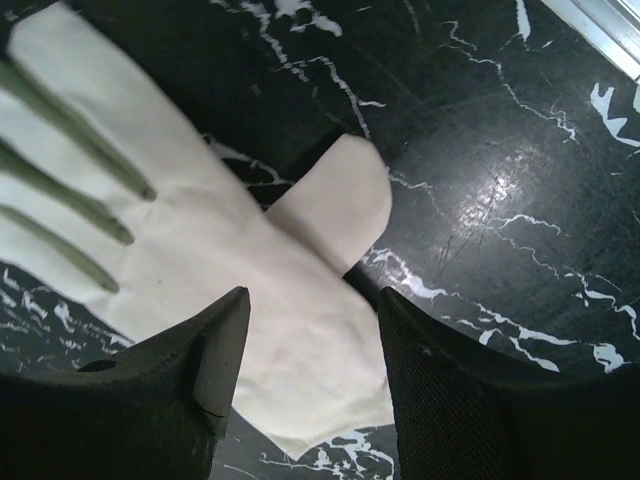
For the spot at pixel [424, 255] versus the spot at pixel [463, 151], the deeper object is the spot at pixel [424, 255].
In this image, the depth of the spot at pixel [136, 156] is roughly 6.6 in.
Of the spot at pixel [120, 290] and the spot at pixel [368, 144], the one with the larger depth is the spot at pixel [120, 290].
